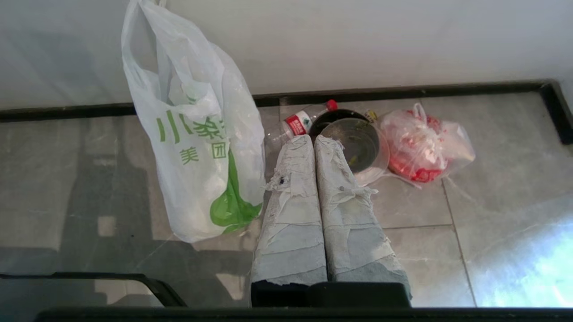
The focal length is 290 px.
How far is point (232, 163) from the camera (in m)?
0.560
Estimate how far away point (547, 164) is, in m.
0.743
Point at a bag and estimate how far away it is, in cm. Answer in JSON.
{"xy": [198, 112], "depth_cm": 46.0}
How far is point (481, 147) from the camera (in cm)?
76.4
